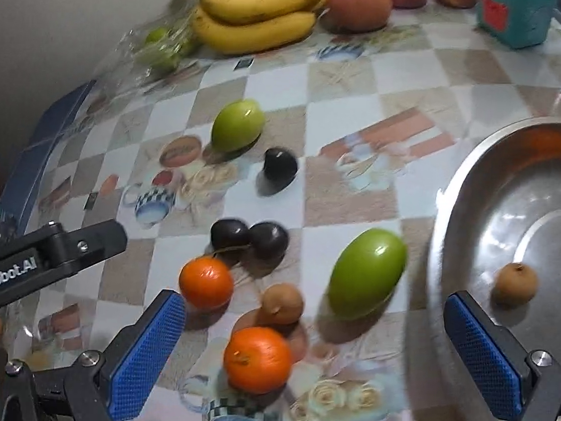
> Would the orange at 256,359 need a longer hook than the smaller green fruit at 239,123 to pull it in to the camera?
No
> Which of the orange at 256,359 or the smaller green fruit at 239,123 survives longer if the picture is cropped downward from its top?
The orange
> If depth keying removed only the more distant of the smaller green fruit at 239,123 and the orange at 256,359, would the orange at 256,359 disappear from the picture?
No
